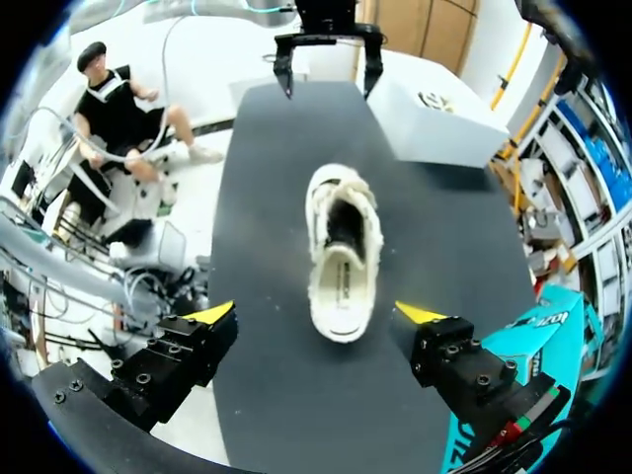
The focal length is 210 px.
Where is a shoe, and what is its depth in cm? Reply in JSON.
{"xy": [343, 221], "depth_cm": 25.9}
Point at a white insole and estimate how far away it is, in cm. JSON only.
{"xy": [341, 308], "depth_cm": 24.7}
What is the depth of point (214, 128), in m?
1.499
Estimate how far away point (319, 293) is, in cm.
24.5
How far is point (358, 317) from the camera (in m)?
0.236
